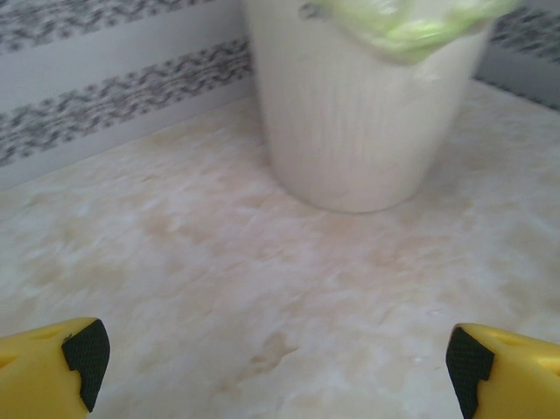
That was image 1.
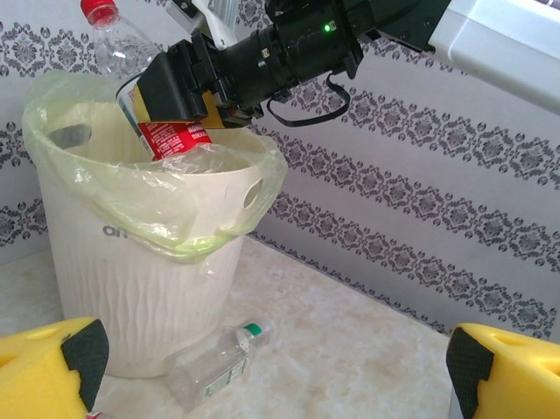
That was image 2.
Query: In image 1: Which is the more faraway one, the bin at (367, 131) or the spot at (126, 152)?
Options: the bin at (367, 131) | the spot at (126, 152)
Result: the spot at (126, 152)
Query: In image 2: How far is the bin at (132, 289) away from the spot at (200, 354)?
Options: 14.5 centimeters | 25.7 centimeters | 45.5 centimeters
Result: 14.5 centimeters
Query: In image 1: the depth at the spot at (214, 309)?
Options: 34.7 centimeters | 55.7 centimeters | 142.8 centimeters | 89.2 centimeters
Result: 34.7 centimeters
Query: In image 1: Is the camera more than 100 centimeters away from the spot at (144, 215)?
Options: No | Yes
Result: No
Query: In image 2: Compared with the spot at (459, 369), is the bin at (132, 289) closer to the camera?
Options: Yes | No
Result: No
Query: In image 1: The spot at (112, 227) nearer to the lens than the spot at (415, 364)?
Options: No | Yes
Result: No
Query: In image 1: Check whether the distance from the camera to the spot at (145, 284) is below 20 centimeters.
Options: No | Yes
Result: No
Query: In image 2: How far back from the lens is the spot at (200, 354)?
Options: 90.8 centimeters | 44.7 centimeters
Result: 44.7 centimeters
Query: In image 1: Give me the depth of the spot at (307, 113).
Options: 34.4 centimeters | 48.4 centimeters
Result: 34.4 centimeters
